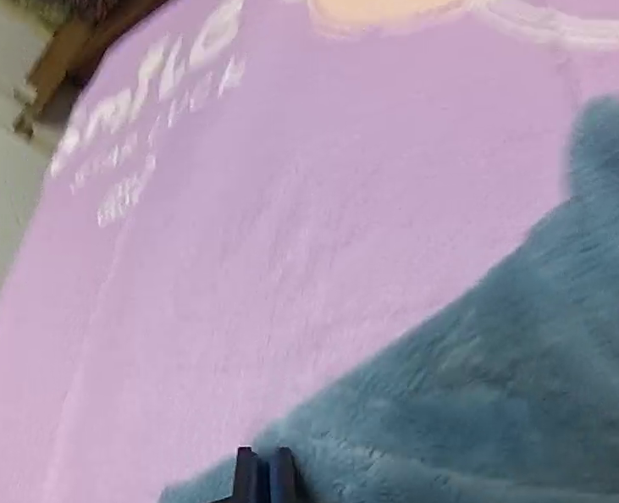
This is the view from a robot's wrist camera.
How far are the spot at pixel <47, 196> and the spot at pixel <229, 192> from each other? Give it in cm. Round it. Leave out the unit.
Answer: 27
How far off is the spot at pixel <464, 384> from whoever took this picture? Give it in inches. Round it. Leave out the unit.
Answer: 4
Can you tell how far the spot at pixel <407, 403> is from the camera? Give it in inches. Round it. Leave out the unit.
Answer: 4
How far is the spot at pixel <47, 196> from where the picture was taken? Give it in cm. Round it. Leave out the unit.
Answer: 42
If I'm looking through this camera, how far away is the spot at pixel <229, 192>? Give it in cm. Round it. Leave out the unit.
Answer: 24
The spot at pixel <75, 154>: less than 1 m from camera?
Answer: yes
